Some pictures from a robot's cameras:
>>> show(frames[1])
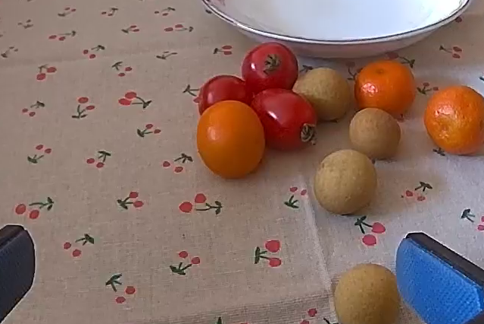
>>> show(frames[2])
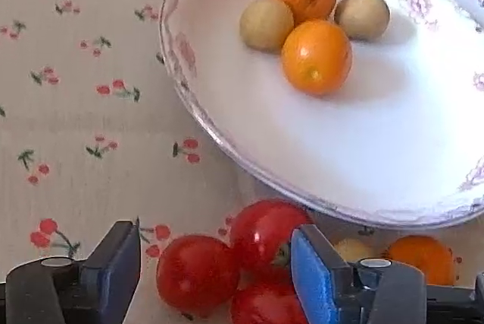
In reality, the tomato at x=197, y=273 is 2.8 cm wide.
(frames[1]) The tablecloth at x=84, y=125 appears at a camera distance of 31.0 cm.
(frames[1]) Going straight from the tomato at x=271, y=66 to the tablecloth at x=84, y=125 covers 10.9 cm.
